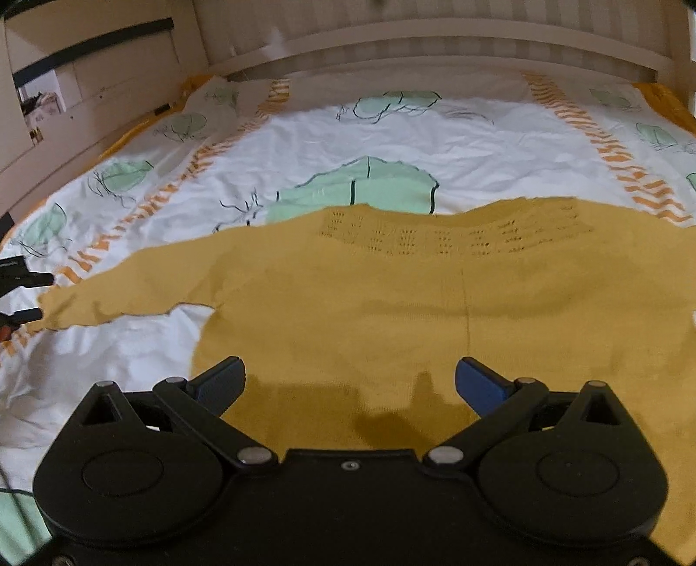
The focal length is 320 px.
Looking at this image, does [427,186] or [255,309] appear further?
[427,186]

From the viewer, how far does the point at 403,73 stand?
83.6 cm

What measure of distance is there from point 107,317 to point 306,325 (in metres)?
0.255

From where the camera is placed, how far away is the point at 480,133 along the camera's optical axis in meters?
0.469

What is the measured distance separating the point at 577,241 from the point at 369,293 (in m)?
0.195

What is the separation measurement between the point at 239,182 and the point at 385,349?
0.427m

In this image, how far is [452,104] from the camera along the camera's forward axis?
2.082 ft

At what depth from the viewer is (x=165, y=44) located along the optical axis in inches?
33.17

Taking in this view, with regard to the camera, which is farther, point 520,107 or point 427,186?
point 520,107

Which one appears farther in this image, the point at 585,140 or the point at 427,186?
the point at 585,140

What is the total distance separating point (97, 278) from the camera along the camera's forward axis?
355 mm

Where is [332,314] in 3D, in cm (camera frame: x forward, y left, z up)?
(24.1, 1.6, -2.0)

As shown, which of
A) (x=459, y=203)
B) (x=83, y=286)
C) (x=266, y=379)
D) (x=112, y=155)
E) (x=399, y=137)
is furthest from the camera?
(x=112, y=155)

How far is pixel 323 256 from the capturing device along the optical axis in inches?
11.71

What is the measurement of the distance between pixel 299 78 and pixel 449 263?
3.373 feet

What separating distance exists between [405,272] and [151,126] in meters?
0.956

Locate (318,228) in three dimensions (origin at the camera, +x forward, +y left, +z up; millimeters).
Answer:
(338, 37, 61)

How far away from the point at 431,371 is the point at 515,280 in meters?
0.101

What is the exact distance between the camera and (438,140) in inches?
18.55

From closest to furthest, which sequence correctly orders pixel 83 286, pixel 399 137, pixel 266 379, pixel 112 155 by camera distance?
1. pixel 266 379
2. pixel 83 286
3. pixel 399 137
4. pixel 112 155

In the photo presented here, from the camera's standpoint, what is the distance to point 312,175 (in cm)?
47.2

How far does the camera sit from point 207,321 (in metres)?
0.257

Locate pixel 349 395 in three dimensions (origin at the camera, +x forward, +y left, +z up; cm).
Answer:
(18.6, 0.2, -6.5)
